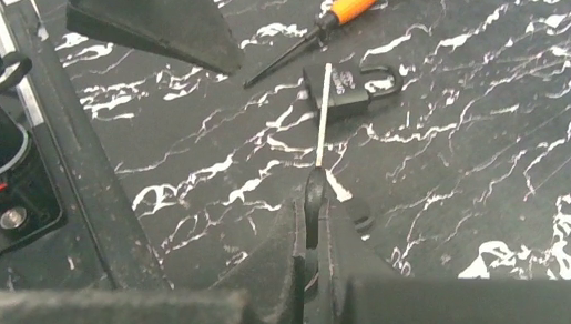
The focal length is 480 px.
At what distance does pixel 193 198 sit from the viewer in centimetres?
39.9

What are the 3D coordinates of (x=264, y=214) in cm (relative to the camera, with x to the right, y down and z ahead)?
(-1.6, 4.1, 38.1)

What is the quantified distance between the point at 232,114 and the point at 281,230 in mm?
342

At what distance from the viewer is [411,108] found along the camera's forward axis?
425 millimetres

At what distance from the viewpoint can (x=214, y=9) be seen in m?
0.23

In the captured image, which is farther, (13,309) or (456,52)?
(456,52)

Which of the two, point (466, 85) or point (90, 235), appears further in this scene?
point (466, 85)

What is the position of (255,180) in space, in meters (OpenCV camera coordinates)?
(-0.024, 0.015, 0.401)

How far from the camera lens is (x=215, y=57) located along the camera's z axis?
22.4 cm

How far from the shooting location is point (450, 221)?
35.6 centimetres

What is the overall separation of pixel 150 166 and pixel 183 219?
0.214 feet

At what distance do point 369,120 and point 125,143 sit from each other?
0.722 feet

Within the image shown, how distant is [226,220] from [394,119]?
0.555 ft

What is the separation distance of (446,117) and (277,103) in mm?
154

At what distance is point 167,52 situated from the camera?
22.1 centimetres

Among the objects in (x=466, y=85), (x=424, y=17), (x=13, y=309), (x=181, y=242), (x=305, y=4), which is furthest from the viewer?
(x=305, y=4)

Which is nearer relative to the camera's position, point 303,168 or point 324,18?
point 303,168

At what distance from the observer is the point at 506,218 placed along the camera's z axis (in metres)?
0.35

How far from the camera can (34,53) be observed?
21.24 inches

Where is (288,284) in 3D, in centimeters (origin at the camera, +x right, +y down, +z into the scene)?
(0.1, 2.0, 8.1)

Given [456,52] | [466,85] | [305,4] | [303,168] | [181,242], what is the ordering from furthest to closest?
[305,4] → [456,52] → [466,85] → [303,168] → [181,242]

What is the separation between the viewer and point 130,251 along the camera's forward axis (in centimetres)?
38.0

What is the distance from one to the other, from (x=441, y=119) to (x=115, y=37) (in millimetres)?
290
